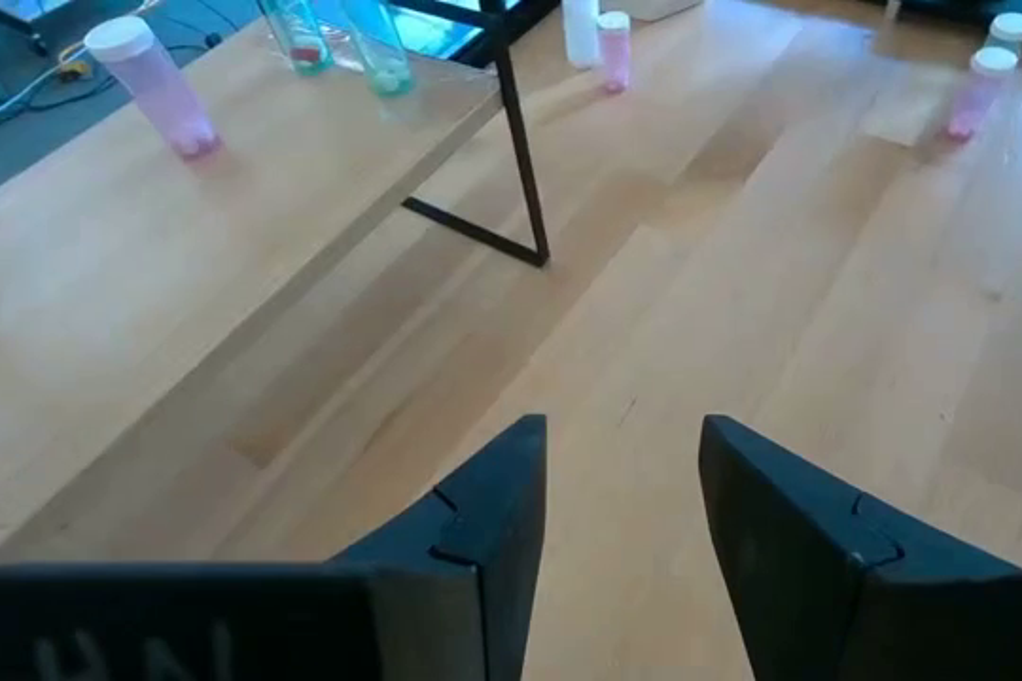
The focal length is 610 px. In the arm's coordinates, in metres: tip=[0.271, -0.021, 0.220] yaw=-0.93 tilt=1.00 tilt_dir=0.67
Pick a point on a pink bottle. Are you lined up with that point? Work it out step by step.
Pink bottle: at (125, 46)
Going straight down, the gripper lands at: (608, 674)
Offset right in the picture ≈ -0.210 m
Offset up in the picture ≈ 0.220 m
Picture right, in the arm's axes = (cos(yaw), sin(yaw)) = (cos(-0.93), sin(-0.93)) = (0.598, -0.802)
Picture up, in the arm's axes = (-sin(yaw), cos(yaw)) = (0.802, 0.598)
Move = offset right * picture right + offset up * picture up = -0.210 * (0.598, -0.802) + 0.220 * (0.802, 0.598) = (0.051, 0.300) m
Goal = tip + move = (0.271, -0.021) + (0.051, 0.300) = (0.322, 0.279) m
Distance to move = sqrt(0.051^2 + 0.300^2) = 0.304 m
Lined up (within 0.02 m)? 0.304 >= 0.02, so no
